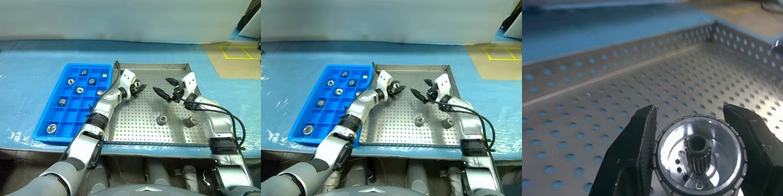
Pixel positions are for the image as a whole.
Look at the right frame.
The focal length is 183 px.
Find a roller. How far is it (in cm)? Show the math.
Pixel: (698, 161)
Edges: (653, 159), (746, 159)
Size in pixels = 746 - 653 = 93 px
True size ≈ 3.7 cm
Distance = focal length × true size / size in pixels = 183 × 3.7 / 93 = 7.3 cm
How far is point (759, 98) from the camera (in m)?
0.24
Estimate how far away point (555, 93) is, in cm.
19.2
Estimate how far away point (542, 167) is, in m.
0.14
